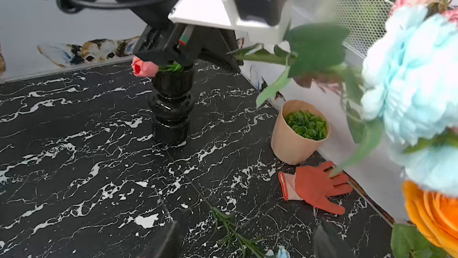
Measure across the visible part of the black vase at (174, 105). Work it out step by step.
Physical size ~ 8.9 cm
Edges: (149, 106), (193, 105)
Size in pixels = sqrt((193 - 149)**2 + (106 - 105)**2) = 44 px
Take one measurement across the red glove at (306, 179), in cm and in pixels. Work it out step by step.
Physical size ~ 18.9 cm
Edges: (280, 172), (349, 192)
Size in pixels = sqrt((349 - 280)**2 + (192 - 172)**2) = 72 px
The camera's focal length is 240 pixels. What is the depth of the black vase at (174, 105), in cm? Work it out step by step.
Distance = focal length * physical size / size in pixels = 240 * 8.9 / 44 = 48.5 cm
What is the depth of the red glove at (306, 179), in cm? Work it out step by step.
Distance = focal length * physical size / size in pixels = 240 * 18.9 / 72 = 63.0 cm
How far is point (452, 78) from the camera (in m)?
0.121
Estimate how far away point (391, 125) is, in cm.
14.2
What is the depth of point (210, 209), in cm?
50.3
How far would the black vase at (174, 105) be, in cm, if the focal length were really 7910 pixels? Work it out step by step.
Distance = focal length * physical size / size in pixels = 7910 * 8.9 / 44 = 1600.0 cm
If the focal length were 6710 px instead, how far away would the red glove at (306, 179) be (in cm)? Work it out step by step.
Distance = focal length * physical size / size in pixels = 6710 * 18.9 / 72 = 1761.4 cm
